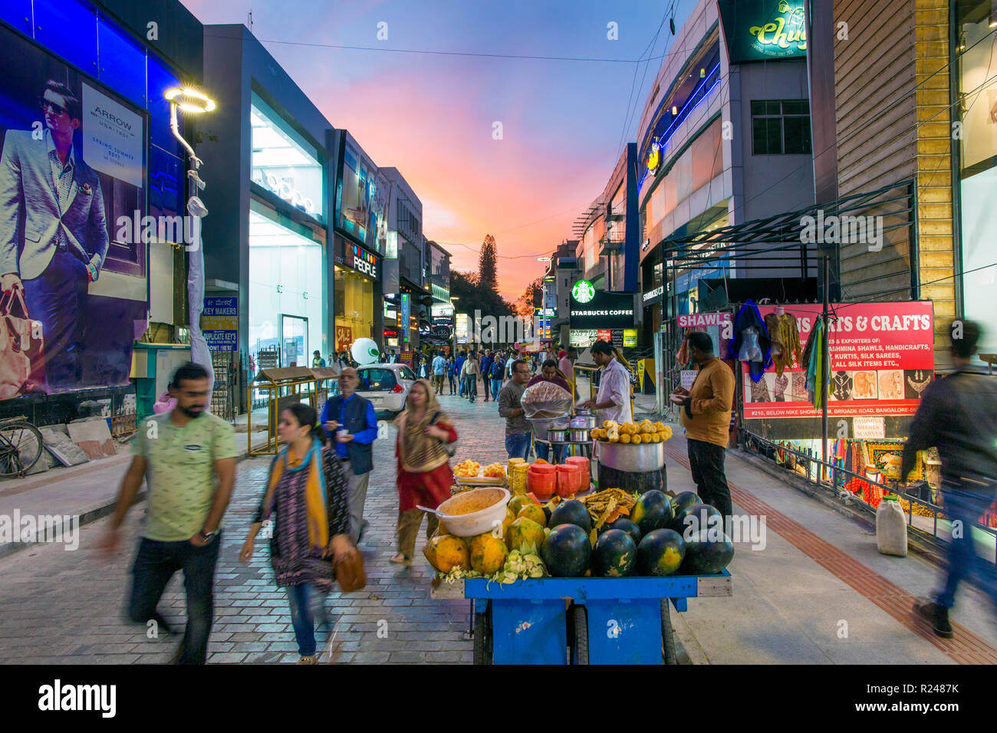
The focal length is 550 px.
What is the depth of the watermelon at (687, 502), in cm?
362.7
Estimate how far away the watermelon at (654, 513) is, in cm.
340.6
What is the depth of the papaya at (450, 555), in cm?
306.8
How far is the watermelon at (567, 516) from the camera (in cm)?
334.8
